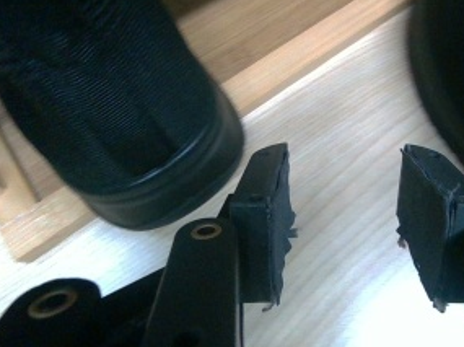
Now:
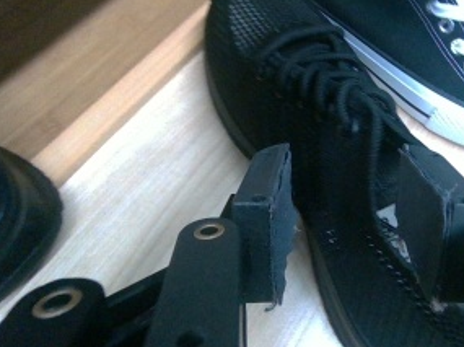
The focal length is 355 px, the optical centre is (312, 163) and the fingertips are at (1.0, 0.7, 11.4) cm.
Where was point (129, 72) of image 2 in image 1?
[329, 16]
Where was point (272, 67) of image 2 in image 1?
out of view
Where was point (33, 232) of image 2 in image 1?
[223, 158]
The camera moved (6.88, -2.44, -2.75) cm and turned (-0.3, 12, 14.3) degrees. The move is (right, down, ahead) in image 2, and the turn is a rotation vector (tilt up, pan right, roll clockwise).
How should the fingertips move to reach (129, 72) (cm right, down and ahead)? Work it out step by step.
Match in image 1: (329, 16)
Lens distortion: small
Corrected for the turn = (329, 16) rotated by (0.3, -12, -14.3) degrees = (217, 20)
Shift in x = 217 - 129 = 88 px
Pixels from centre = 217 - 312 = -95 px
Depth = (focal length * move right - pixels from centre * move ahead) / shift = (355 * 6.88 - (-95) * (-2.75)) / 88 = (2442.4 - 261.25) / 88 = 2181.15 / 88 = 24.8 cm
Right of the camera = (x - centre x) * depth / focal length = (129 - 312) * 24.8 / 355 = -12.8 cm
Down from the camera = (y - centre y) * depth / focal length = (72 - 163) * 24.8 / 355 = -6.4 cm
Offset = (right, down, depth) - fingertips = (-12.8, -6.4, 24.8) - (1.0, 0.7, 11.4) = (-13.8, -7.1, 13.4) cm
Would closing now pinch that exact spot? no
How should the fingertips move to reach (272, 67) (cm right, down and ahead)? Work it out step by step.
Match in image 1: out of view, so can't triangulate
Depth ~ 18.7 cm
Right of the camera = (x - centre x) * depth / focal length = (272 - 312) * 18.7 / 355 = -2.1 cm
Down from the camera = (y - centre y) * depth / focal length = (67 - 163) * 18.7 / 355 = -5.1 cm
Offset = (right, down, depth) - fingertips = (-2.1, -5.1, 18.7) - (1.0, 0.7, 11.4) = (-3.1, -5.8, 7.3) cm
Would closing now pinch that exact spot? no
